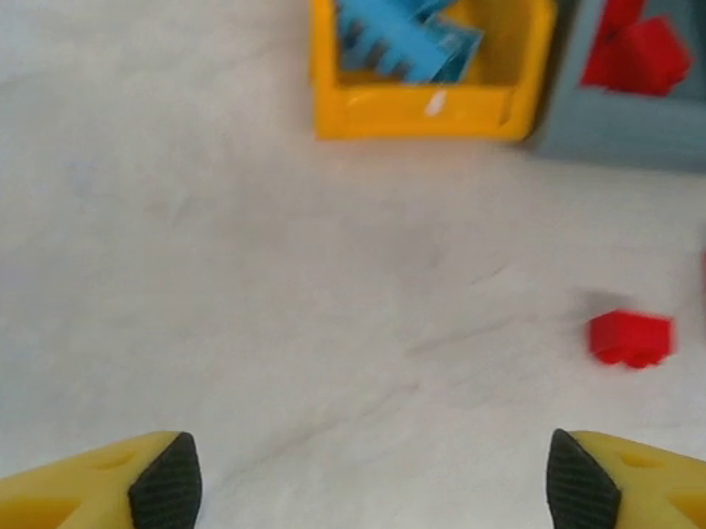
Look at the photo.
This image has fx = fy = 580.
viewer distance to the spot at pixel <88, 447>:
27.1 cm.
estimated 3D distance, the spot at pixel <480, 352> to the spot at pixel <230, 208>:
15.6 cm.
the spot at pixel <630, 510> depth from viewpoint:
6.5 cm.
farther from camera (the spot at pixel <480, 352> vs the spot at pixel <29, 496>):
The spot at pixel <480, 352>.
